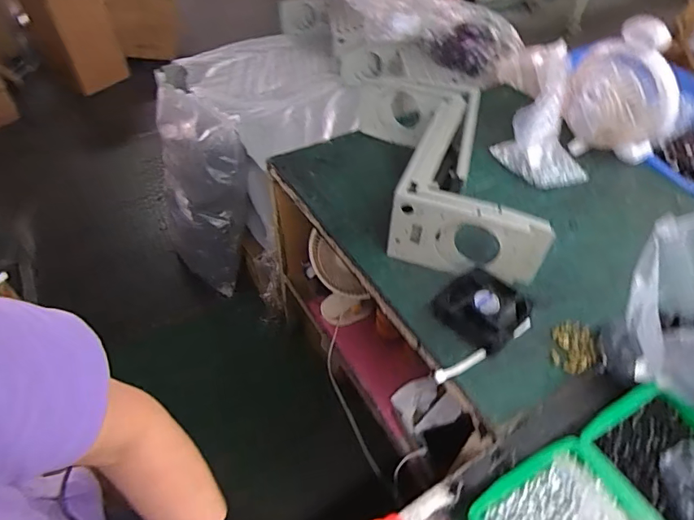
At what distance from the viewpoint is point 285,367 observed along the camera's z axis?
1.651 meters

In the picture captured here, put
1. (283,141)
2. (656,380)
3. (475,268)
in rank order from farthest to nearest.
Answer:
(283,141), (475,268), (656,380)

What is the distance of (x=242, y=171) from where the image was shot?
4.991 ft

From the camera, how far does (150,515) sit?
1.360 ft

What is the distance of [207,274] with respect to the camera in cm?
184.6

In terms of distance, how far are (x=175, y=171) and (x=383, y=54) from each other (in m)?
0.882

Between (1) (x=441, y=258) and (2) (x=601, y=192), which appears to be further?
(2) (x=601, y=192)

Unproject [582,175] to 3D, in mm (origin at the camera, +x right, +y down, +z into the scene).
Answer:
(553, -198, 1071)

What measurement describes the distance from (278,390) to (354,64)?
126.5 cm

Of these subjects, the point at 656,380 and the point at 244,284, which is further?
the point at 244,284

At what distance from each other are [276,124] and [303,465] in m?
1.143

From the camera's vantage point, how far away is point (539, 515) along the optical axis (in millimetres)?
533

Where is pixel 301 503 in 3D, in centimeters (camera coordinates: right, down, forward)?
(-13.3, 71.0, 132.6)

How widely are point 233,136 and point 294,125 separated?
270 millimetres

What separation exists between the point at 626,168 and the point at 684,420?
71.8cm

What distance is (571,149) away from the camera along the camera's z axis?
45.47 inches

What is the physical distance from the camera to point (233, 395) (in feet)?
5.298

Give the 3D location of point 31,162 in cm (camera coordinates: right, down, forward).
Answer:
(-147.3, -45.7, 212.5)

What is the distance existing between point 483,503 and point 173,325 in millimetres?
1459

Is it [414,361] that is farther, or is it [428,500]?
[414,361]

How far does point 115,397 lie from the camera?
15.46 inches

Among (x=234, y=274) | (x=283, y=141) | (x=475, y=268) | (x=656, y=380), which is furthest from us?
(x=234, y=274)

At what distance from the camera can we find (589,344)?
2.466ft
